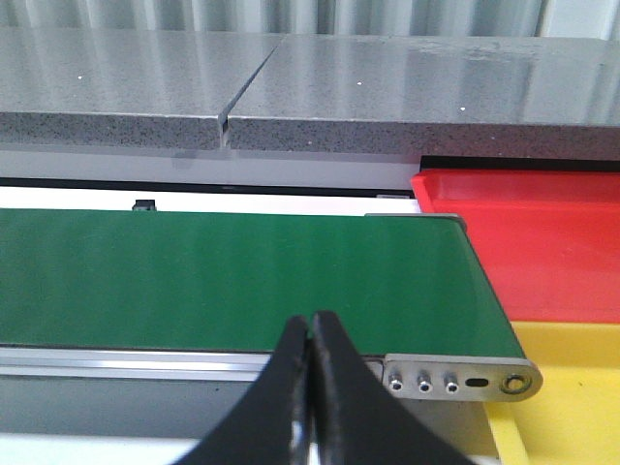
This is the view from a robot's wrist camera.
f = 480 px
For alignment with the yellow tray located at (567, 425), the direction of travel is right.
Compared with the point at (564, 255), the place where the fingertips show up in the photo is lower.
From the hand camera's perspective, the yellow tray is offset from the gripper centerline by 0.148 m down.
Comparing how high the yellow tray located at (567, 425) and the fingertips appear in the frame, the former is lower.
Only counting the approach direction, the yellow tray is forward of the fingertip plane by 0.133 m.
